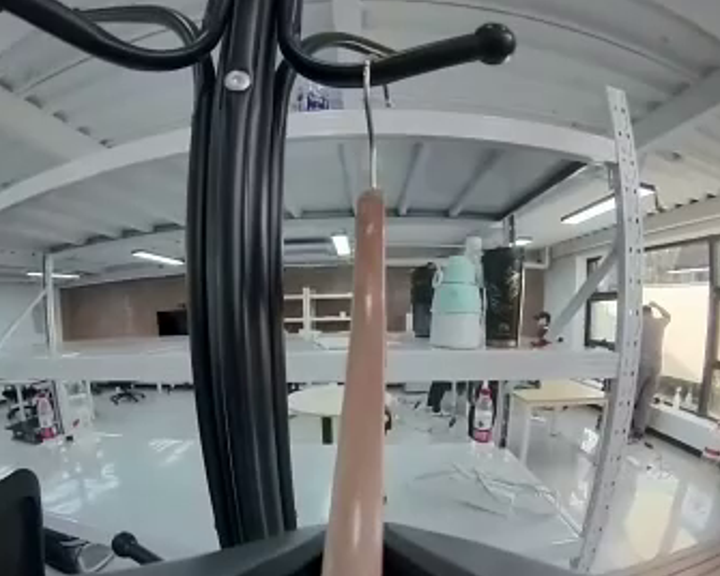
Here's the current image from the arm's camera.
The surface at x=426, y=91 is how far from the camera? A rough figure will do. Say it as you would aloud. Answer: one hundred ninety-one centimetres
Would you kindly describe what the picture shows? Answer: A hanger with a brownish-pink body hangs from a black stand's hook, with white metal shelving, tables and a person by the windows in the background.
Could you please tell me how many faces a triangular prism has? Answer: Five faces
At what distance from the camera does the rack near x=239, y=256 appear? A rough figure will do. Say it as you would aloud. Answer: fifteen centimetres
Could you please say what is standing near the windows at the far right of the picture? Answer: A person
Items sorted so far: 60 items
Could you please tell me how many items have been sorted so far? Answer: 60 items
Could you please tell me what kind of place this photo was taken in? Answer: An indoor workshop or office space
